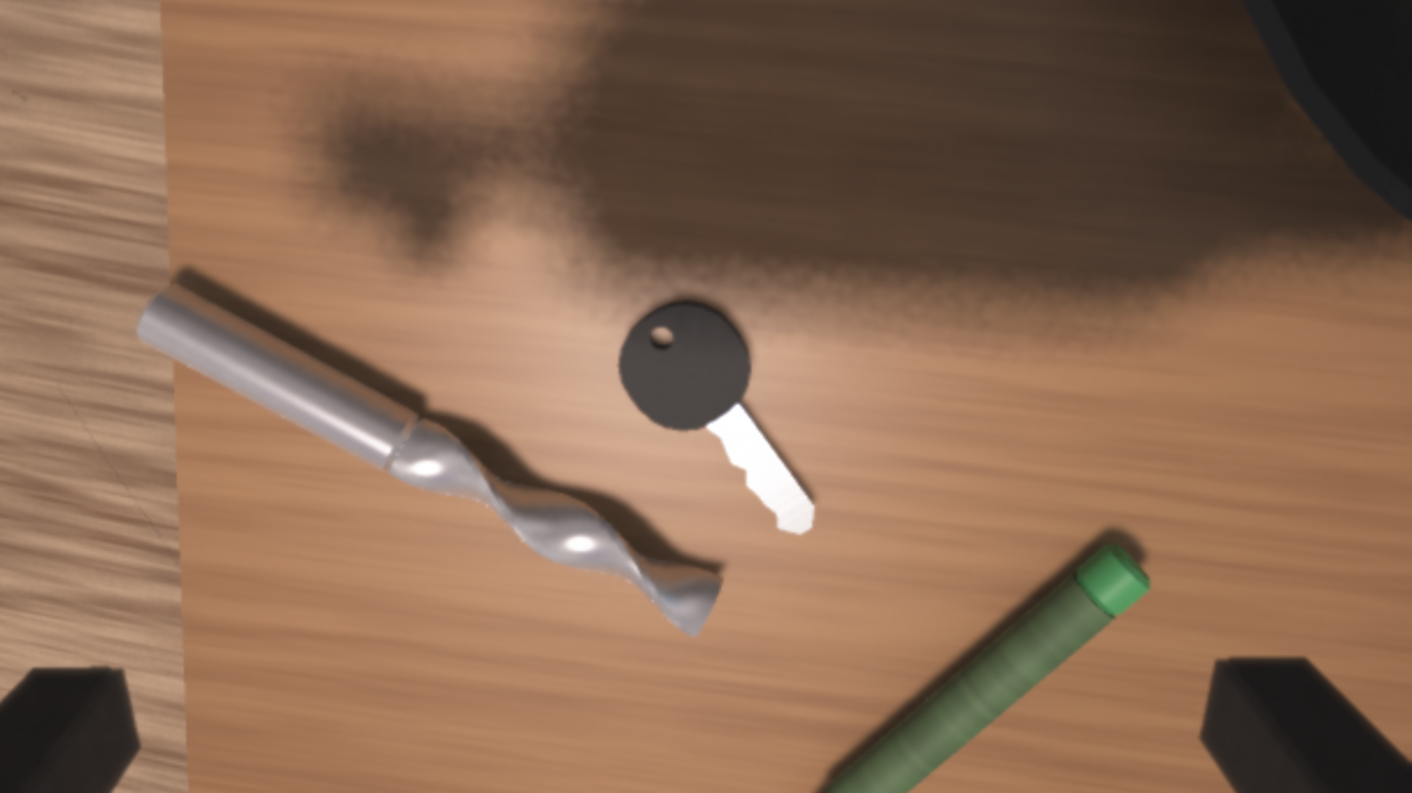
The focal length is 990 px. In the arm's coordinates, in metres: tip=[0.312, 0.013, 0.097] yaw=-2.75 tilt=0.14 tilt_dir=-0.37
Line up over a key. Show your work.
Key: pixel (708, 396)
Going straight down, the gripper lands at: (712, 404)
Offset right in the image ≈ -0.001 m
Offset up in the image ≈ 0.002 m
Image right, in the arm's axes = (cos(yaw), sin(yaw)) = (cos(-2.75), sin(-2.75)) = (-0.924, -0.382)
Image up, in the arm's axes = (-sin(yaw), cos(yaw)) = (0.382, -0.924)
Move = offset right × image right + offset up × image up = -0.001 × (-0.924, -0.382) + 0.002 × (0.382, -0.924) = (0.002, -0.001) m
Goal = tip + move = (0.312, 0.013) + (0.002, -0.001) = (0.314, 0.012) m
Length of the move = √(0.002² + (-0.001)²) = 0.002 m
Lined up already (within 0.02 m)? 0.002 < 0.02, so yes
